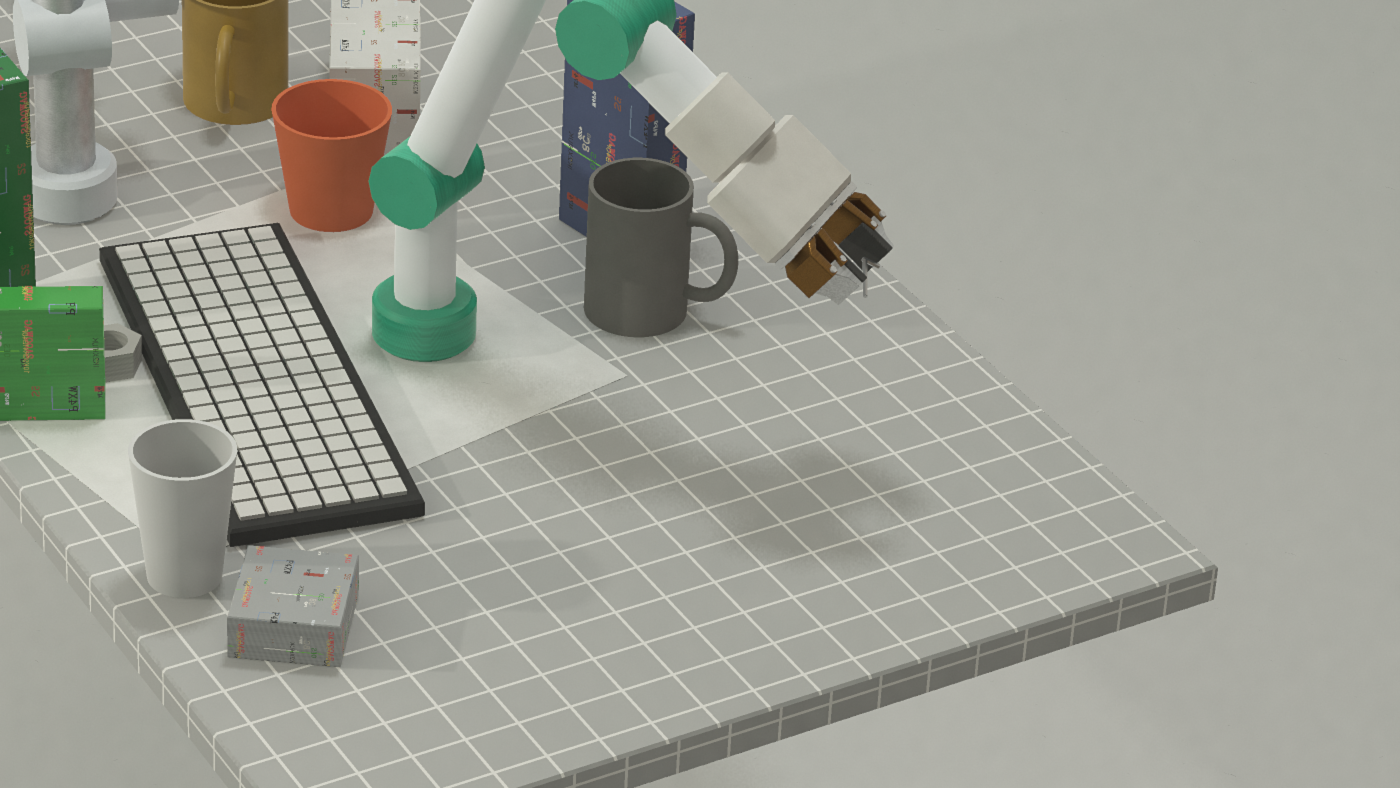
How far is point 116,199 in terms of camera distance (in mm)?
3342

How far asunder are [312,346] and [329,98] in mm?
248

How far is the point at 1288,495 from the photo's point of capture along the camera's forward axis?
14.251 feet

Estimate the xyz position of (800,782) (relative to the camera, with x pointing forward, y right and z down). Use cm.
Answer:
(395.1, 8.5, 32.8)

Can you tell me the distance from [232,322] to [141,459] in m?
0.271

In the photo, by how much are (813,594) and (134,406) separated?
48.7 cm

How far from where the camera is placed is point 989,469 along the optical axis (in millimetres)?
3119

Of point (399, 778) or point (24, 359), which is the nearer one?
point (399, 778)

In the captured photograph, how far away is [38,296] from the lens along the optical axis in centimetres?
307.6

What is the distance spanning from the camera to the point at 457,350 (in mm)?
3195

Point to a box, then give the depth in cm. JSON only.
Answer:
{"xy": [293, 606], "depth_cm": 290.0}

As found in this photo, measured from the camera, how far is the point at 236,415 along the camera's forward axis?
122.00 inches

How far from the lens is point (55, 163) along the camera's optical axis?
3.305 meters

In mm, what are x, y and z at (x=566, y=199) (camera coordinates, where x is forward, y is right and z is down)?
(3341, -95, -139)

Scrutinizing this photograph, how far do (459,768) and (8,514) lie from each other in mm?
1479

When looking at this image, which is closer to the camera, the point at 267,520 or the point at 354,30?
the point at 267,520

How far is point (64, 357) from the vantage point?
3.086m

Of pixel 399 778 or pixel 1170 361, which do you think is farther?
pixel 1170 361
